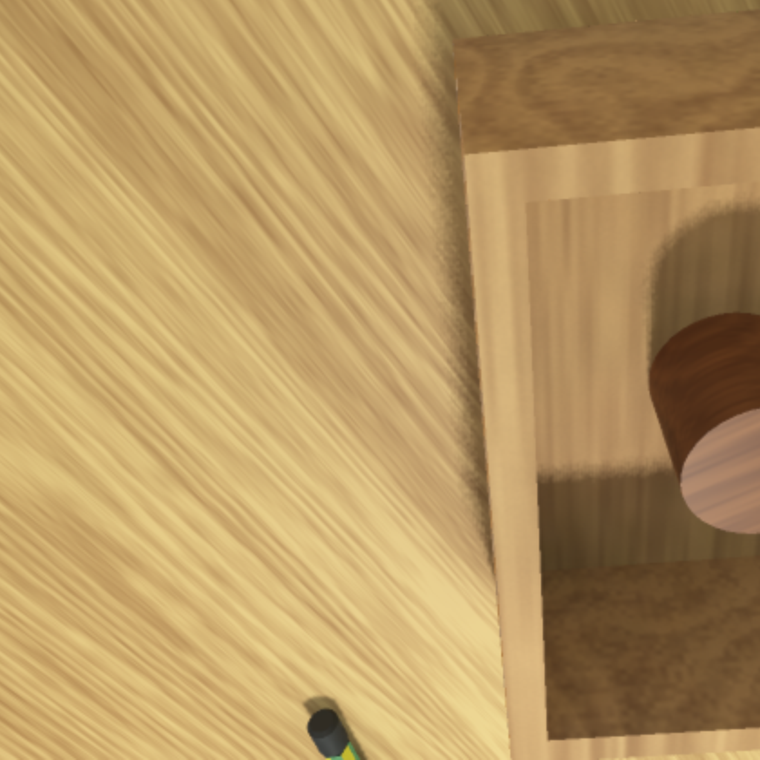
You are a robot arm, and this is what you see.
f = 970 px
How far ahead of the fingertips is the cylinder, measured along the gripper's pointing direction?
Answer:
1.9 inches
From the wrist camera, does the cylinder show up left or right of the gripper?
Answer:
Right
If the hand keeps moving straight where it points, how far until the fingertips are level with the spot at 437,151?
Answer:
3.1 inches
